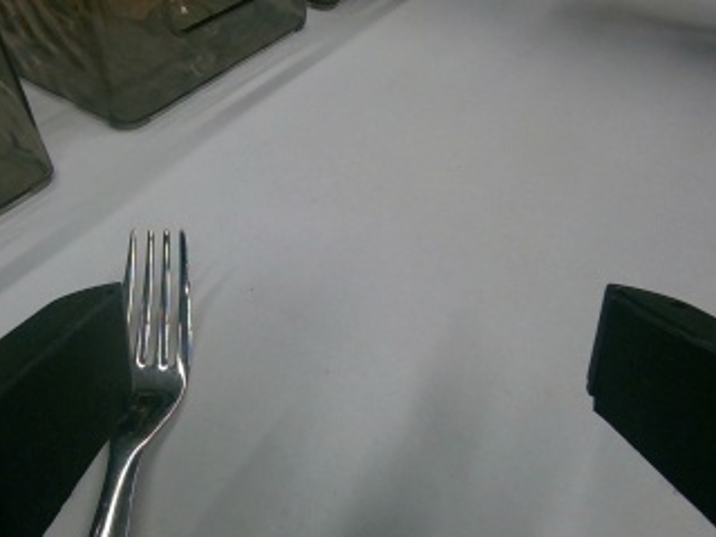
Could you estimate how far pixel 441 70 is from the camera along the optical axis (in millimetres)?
289

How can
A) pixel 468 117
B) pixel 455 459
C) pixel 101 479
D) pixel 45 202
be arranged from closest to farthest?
pixel 101 479
pixel 455 459
pixel 45 202
pixel 468 117

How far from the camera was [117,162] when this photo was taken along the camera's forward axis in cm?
19.8

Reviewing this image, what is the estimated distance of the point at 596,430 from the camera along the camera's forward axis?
155mm

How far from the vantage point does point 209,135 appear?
0.219 m

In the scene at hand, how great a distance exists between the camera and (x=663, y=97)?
0.997ft

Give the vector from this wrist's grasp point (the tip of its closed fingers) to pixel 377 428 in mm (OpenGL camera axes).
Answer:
(6, -39, -29)

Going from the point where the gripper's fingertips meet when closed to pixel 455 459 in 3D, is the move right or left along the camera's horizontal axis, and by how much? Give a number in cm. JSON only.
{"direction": "right", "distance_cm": 2.8}

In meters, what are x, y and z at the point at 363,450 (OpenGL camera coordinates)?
(0.001, -0.052, -0.138)

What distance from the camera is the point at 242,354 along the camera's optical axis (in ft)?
0.495

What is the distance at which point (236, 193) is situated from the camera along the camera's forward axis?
0.197 metres

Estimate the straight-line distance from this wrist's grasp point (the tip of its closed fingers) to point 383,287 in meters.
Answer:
0.064

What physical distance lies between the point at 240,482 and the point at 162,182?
125 millimetres

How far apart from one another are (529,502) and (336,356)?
67 millimetres

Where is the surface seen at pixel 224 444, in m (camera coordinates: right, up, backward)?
(-0.037, -0.049, -0.132)

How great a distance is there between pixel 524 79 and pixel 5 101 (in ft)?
0.871

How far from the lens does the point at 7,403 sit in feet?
0.185

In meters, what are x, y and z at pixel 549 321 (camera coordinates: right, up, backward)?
(0.068, -0.019, -0.180)

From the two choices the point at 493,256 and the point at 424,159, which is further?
the point at 424,159

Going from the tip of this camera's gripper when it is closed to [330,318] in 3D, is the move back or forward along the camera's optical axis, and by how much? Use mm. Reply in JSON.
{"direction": "forward", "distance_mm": 51}

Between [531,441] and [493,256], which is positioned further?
[493,256]

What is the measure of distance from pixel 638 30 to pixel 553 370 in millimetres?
317

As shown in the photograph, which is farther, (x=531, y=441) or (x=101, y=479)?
(x=531, y=441)

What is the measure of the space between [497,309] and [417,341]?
0.035m

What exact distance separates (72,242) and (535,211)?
0.188 m

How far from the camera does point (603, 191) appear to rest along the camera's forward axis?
0.771ft

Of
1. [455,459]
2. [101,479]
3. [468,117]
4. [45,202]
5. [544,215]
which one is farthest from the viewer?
[468,117]
